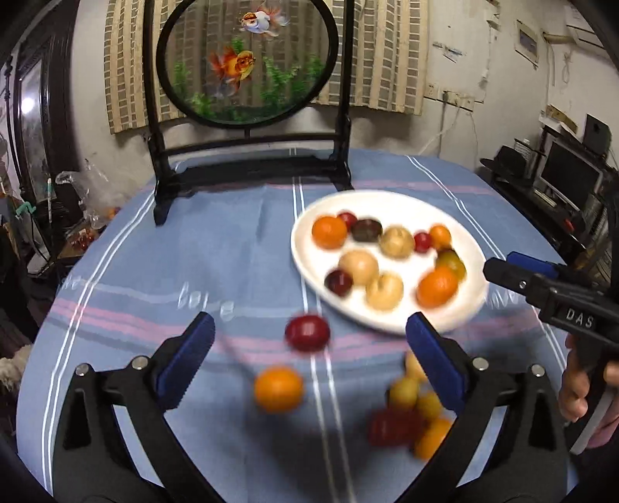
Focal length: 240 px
(1) What distance is the spot at pixel (x=379, y=355) from the camera at in metres?
Solution: The distance from the camera to the spot at pixel (x=379, y=355) is 0.196m.
(2) how far away is the spot at pixel (x=228, y=370) from the camera in this shot
(in metres)
Solution: The estimated depth of the spot at pixel (x=228, y=370) from the camera is 0.173m.
(3) does the spot at pixel (x=153, y=132) sit further than 0.7m away from the lens
(yes/no)
Solution: No
(4) between the spot at pixel (x=390, y=260) and the spot at pixel (x=387, y=297) which is further from camera
Solution: When the spot at pixel (x=390, y=260) and the spot at pixel (x=387, y=297) are compared by camera distance, the farther is the spot at pixel (x=390, y=260).
(5) What's the distance from my viewpoint to the spot at pixel (x=365, y=356) in metres?
Solution: The spot at pixel (x=365, y=356) sits 0.196m from the camera.
